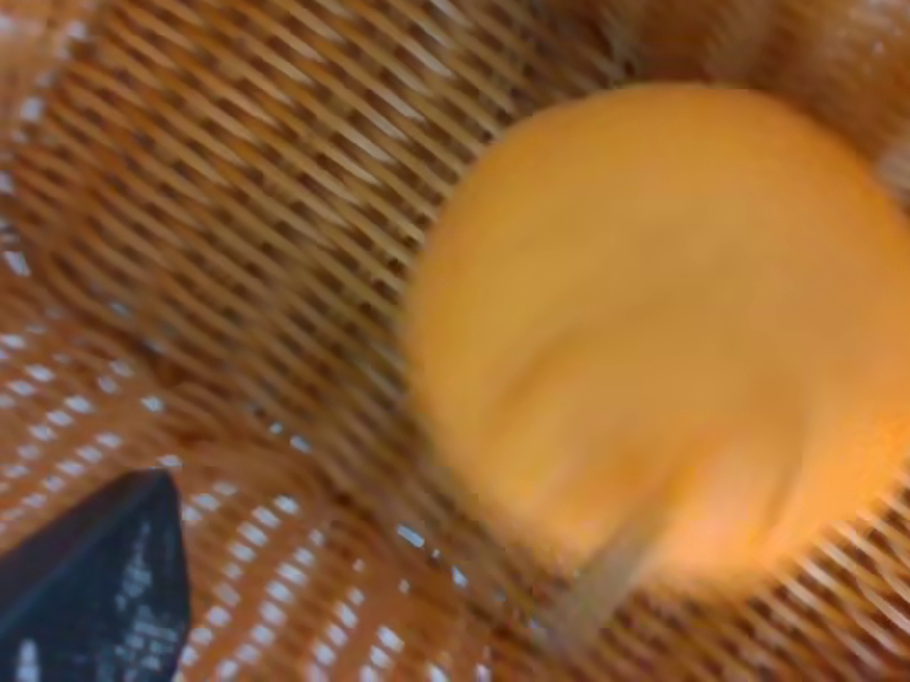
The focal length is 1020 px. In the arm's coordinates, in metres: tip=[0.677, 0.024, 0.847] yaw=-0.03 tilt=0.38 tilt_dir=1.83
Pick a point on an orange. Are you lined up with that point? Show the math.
Orange: at (676, 319)
Going straight down, the gripper lands at: (586, 397)
Offset right in the image ≈ 0.016 m
Offset up in the image ≈ 0.023 m
Image right, in the arm's axes = (cos(yaw), sin(yaw)) = (cos(-0.03), sin(-0.03)) = (1.000, -0.030)
Image up, in the arm's axes = (-sin(yaw), cos(yaw)) = (0.030, 1.000)
Move = offset right × image right + offset up × image up = 0.016 × (1.000, -0.030) + 0.023 × (0.030, 1.000) = (0.017, 0.023) m
New position = tip + move = (0.677, 0.024) + (0.017, 0.023) = (0.694, 0.047) m
Distance to move = √(0.017² + 0.023²) = 0.029 m
Lined up (within 0.02 m)? 0.029 ≥ 0.02, so no
